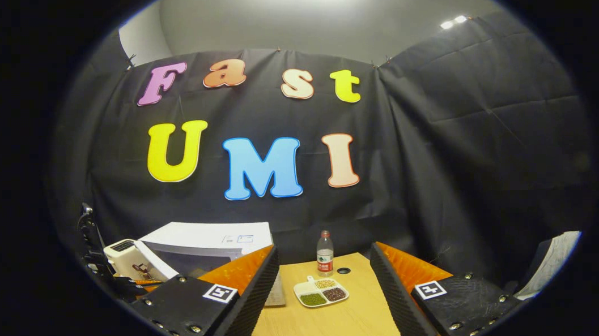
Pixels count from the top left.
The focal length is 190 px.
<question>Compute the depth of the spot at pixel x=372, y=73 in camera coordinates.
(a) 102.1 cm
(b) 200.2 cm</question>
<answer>(a) 102.1 cm</answer>
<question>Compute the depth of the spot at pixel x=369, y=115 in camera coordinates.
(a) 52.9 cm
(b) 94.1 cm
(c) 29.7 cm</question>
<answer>(b) 94.1 cm</answer>
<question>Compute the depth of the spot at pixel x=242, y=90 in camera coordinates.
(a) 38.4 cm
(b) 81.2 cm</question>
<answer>(b) 81.2 cm</answer>
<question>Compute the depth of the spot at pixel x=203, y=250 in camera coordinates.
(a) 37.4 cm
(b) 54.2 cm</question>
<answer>(a) 37.4 cm</answer>
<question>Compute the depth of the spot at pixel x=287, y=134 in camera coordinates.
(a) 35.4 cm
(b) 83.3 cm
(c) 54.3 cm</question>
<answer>(b) 83.3 cm</answer>
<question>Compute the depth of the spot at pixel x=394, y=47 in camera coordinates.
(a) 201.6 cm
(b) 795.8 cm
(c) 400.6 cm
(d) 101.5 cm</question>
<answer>(d) 101.5 cm</answer>
